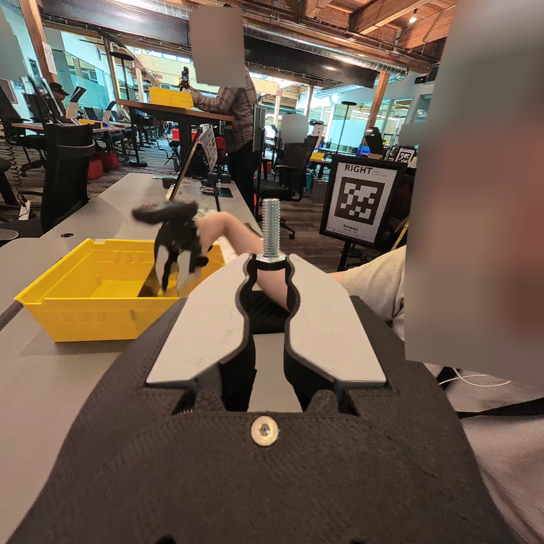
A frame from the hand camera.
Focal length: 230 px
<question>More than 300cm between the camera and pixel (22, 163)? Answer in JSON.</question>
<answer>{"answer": true}</answer>
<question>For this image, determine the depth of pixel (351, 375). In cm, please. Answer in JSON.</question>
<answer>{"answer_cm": 6.5}</answer>
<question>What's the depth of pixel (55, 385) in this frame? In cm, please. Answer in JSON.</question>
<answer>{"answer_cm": 32.7}</answer>
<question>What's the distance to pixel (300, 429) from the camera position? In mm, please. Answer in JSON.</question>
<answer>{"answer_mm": 50}</answer>
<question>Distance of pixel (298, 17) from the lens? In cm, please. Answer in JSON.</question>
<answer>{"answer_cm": 440.9}</answer>
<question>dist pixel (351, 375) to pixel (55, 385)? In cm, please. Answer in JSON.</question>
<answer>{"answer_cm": 44.4}</answer>
